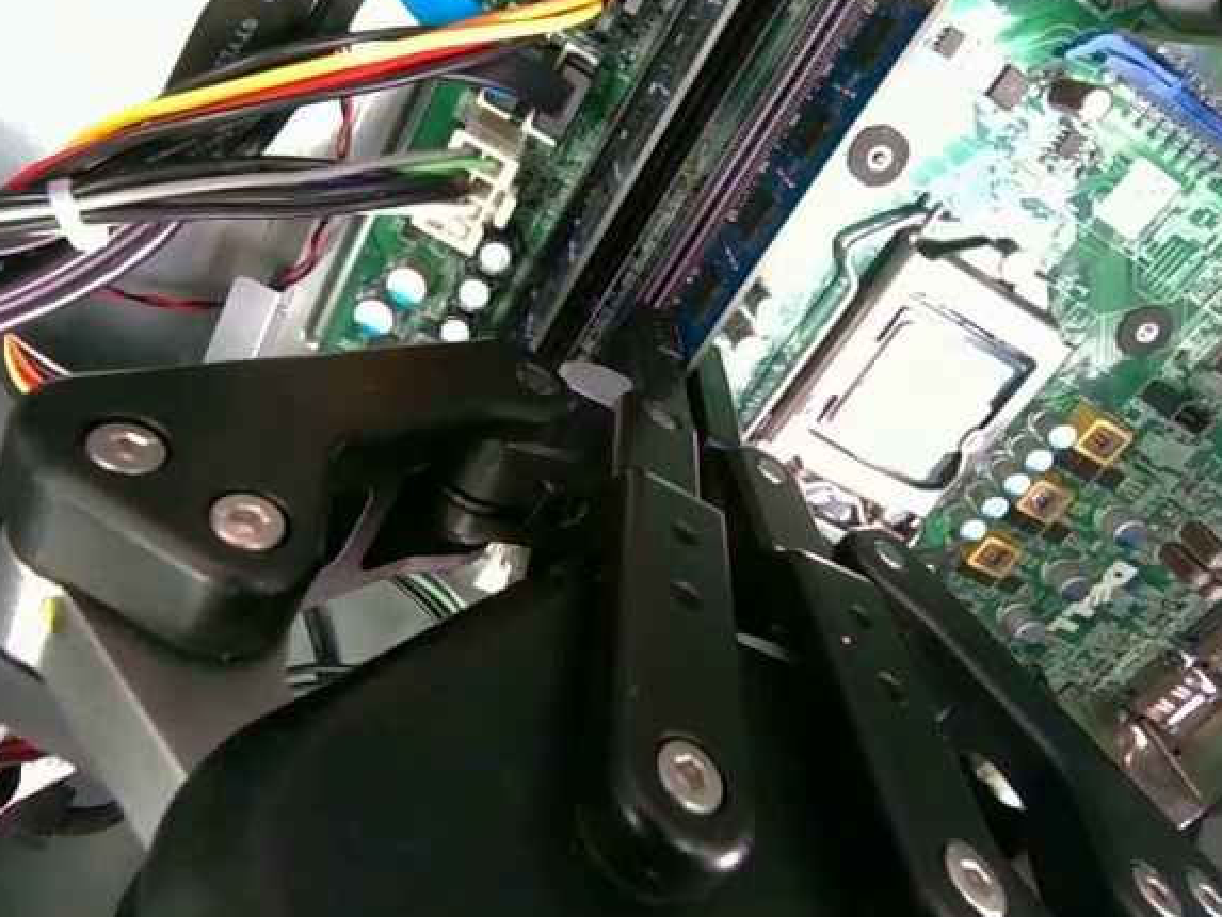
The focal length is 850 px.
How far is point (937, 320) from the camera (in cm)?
17.6
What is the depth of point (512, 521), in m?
0.11
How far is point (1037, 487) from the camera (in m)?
0.19
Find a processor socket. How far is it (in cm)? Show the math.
Pixel: (939, 355)
Edges: (847, 489), (991, 280)
Size in the image = √((991 − 847)² + (489 − 280)²) = 254 px
True size ≈ 5.5 cm
Distance = focal length × true size ÷ size in the image = 850 × 5.5 ÷ 254 = 18.4 cm
